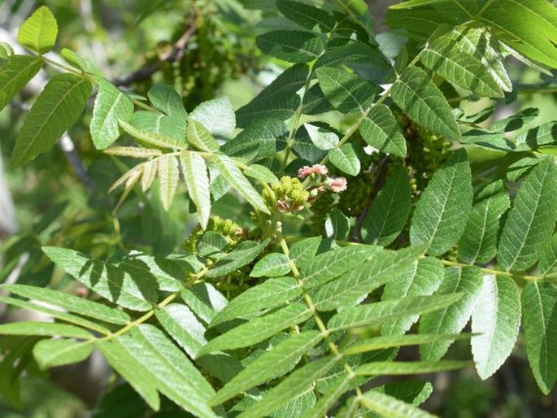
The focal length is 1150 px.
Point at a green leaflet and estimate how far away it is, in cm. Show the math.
Pixel: (389, 311)
Edge pixels: (327, 324), (462, 294)
Size in pixels = √((462 − 327)² + (324 − 294)²) = 138 px
Real size ≈ 7.0 cm
Depth = focal length × real size / size in pixels = 1150 × 7.0 / 138 = 58.3 cm
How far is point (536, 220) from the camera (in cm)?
68.3
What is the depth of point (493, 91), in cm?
67.9
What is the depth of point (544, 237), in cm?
67.9
